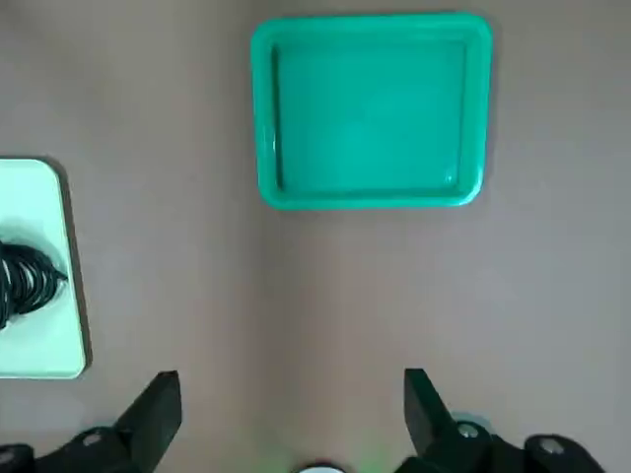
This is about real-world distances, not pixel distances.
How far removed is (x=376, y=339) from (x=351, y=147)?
32.2cm

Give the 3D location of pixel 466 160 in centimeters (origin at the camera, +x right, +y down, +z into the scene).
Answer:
(22.5, -11.7, 57.0)

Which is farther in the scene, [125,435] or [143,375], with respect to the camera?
[143,375]

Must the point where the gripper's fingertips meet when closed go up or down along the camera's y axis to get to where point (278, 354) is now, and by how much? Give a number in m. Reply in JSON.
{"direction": "down", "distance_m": 0.146}

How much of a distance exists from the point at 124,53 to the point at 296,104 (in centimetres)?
26.1

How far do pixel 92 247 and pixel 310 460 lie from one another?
1.777 ft

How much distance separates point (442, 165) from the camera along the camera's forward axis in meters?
0.582

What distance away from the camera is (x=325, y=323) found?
25.36 inches

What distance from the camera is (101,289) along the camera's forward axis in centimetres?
63.8

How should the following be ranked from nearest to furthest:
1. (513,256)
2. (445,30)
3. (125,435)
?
(125,435)
(445,30)
(513,256)

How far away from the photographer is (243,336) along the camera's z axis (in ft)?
2.139

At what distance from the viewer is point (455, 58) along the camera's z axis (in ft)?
1.799

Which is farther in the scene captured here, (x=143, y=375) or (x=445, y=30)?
(x=143, y=375)

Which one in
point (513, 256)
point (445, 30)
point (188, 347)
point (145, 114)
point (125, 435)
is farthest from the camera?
point (188, 347)

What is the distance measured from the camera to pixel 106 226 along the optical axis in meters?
0.613

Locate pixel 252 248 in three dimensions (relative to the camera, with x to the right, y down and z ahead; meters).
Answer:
(-0.103, 0.017, 0.617)

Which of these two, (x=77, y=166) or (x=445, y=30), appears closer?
(x=445, y=30)

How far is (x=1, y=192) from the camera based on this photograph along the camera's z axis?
1.969ft

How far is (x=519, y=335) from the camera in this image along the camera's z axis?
25.33 inches

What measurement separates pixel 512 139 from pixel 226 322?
21.26 inches

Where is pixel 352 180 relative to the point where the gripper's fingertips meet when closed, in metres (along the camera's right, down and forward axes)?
(0.064, -0.143, 0.434)

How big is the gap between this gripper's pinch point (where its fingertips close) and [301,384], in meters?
0.555

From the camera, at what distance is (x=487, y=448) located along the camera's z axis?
0.295 ft

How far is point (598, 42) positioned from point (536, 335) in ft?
1.496

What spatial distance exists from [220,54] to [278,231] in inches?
10.78

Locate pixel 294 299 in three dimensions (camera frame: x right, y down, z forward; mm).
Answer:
(-37, 101, 635)

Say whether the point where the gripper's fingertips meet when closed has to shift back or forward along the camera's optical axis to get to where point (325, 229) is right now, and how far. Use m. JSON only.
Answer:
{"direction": "forward", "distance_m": 0.452}
